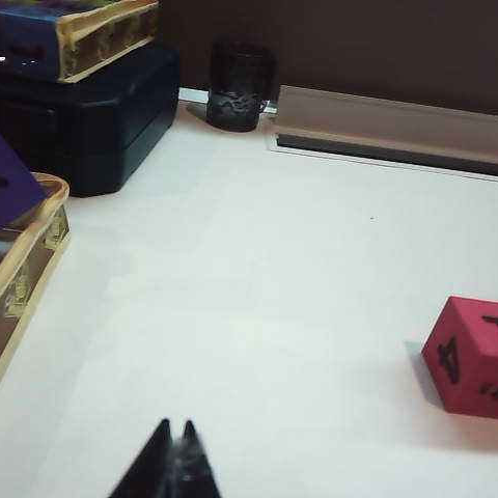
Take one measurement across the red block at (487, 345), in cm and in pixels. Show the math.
True size ≈ 6.9 cm
Endpoints: (478, 415), (493, 302)
Size in pixels = sqrt((493 - 478)^2 + (415 - 302)^2) = 114 px
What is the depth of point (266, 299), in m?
0.350
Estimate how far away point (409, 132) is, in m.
0.686
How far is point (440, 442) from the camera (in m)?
0.264
